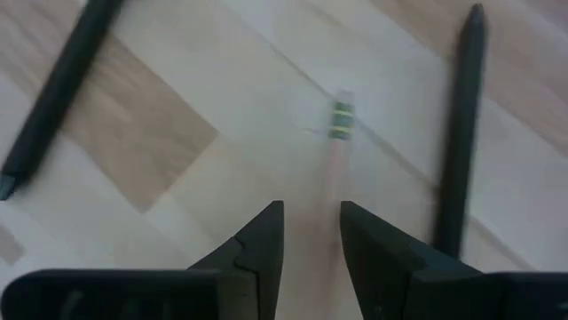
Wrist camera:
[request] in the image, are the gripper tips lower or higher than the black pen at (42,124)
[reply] lower
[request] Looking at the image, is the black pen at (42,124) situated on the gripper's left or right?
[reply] left
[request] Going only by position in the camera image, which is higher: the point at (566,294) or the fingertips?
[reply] the fingertips
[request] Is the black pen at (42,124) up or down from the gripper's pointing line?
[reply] up
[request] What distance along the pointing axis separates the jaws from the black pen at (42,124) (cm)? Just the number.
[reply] 2.2
